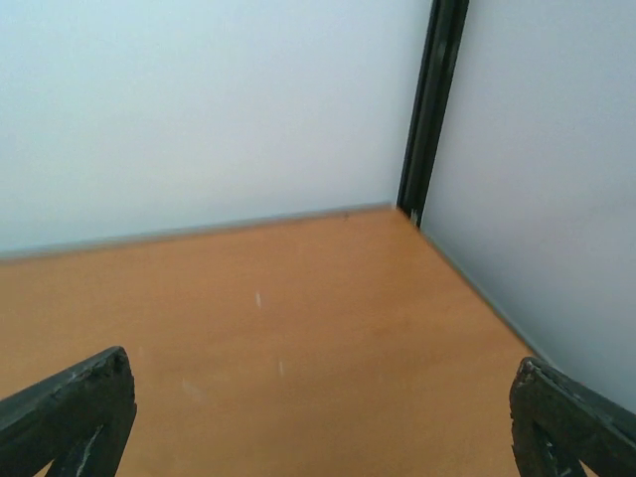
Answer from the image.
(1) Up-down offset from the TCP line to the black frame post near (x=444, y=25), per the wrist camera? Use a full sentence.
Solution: In the gripper frame, the vertical correction needed to align with the black frame post near (x=444, y=25) is 0.082 metres up.
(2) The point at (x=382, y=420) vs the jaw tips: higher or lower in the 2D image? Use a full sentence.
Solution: In the 2D image, the point at (x=382, y=420) appears lower than the jaw tips.
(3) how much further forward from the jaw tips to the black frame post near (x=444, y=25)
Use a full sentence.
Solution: The approach depth from the fingertips to the black frame post near (x=444, y=25) is about 0.413 metres.
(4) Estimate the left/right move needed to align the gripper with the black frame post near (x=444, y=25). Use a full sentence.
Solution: The off-center distance of the black frame post near (x=444, y=25) from the gripper centerline is 0.132 metres to the right.
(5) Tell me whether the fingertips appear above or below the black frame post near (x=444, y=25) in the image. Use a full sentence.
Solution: The fingertips appear below the black frame post near (x=444, y=25) in the image.
